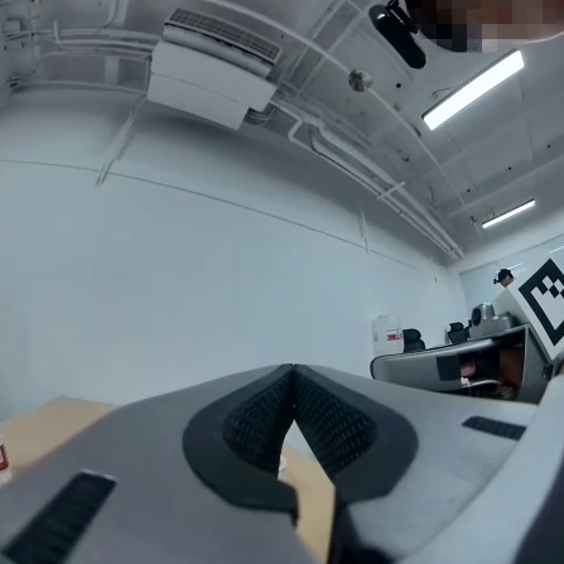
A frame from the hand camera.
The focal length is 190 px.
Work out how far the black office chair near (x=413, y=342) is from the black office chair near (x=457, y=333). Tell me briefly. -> About 193.3 centimeters apart.
